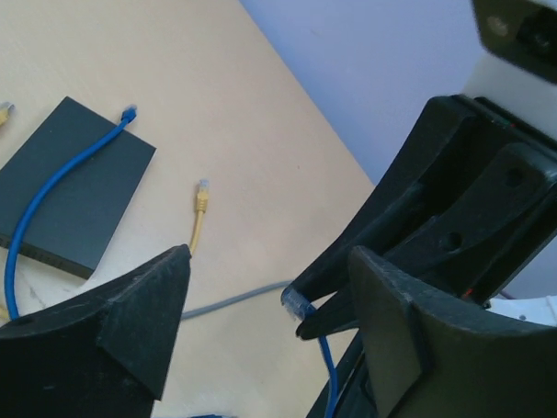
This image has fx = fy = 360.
The scene depth at the surface at (132, 318) is 9.6cm.
The scene depth at the surface at (398, 132) is 70.5cm.
The scene depth at the surface at (384, 378) is 10.3cm.
The scene depth at the surface at (115, 162) is 35.7cm.
The scene depth at the surface at (78, 64) is 41.6cm.
